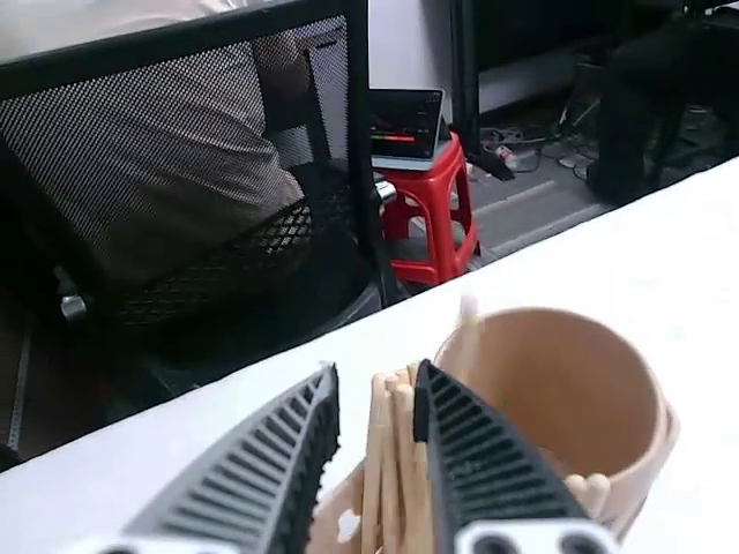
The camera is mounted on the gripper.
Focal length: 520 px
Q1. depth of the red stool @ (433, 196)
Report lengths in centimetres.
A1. Around 102.3 centimetres.

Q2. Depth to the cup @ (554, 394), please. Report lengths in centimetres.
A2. The depth is 21.7 centimetres.

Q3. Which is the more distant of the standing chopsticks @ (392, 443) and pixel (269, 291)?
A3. Pixel (269, 291) sits farther back.

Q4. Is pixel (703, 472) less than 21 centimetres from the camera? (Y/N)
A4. N

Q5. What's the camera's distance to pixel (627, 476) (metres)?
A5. About 0.157 metres.

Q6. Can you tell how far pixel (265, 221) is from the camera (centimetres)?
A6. The camera is 70.2 centimetres from pixel (265, 221).

